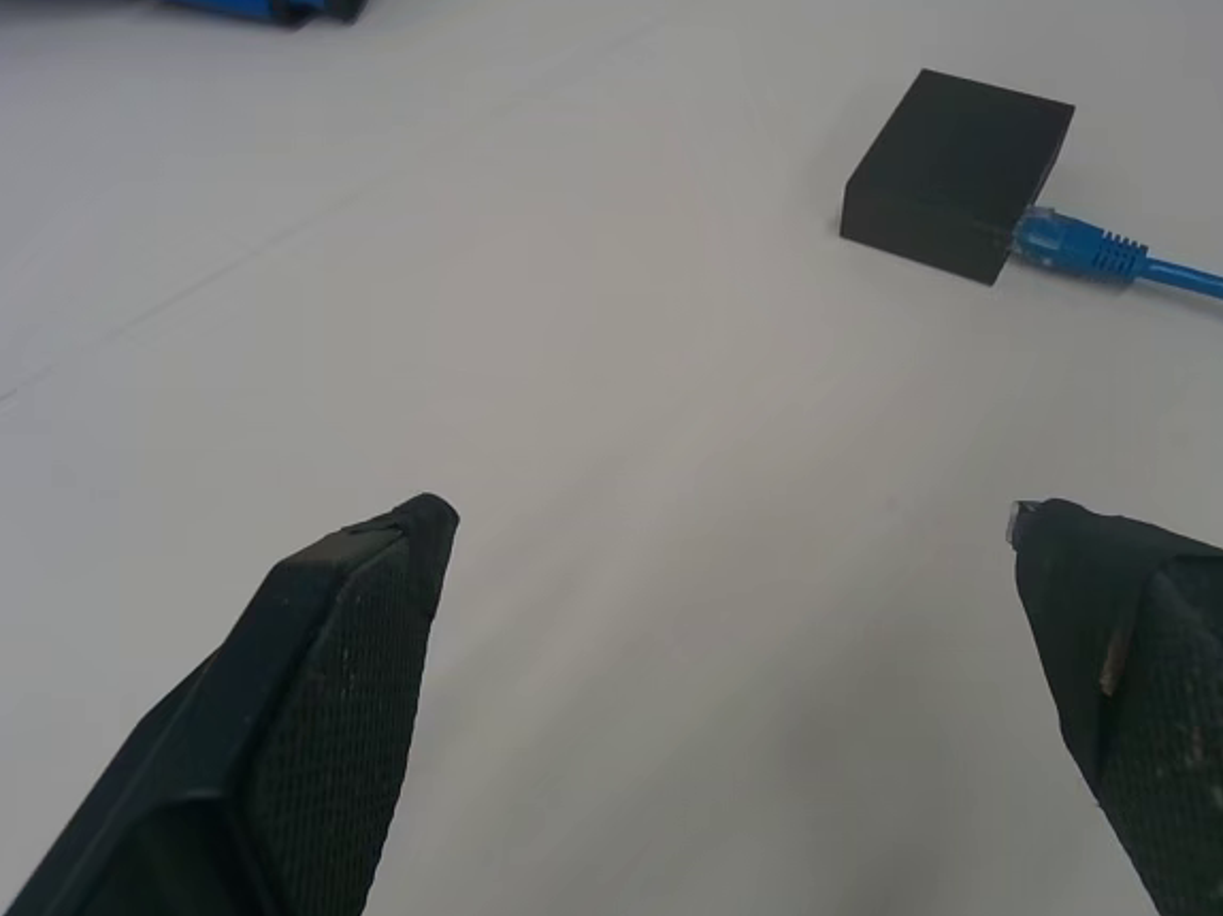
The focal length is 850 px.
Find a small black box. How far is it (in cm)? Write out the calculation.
Pixel: (955, 167)
Endpoints: (874, 144), (1036, 197)
Size in pixels = sqrt((1036 - 874)^2 + (197 - 144)^2) = 170 px
Real size ≈ 4.4 cm
Depth = focal length * real size / size in pixels = 850 * 4.4 / 170 = 22.0 cm
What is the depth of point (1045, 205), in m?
0.230
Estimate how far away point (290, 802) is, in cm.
6.1
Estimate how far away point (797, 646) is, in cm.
15.7
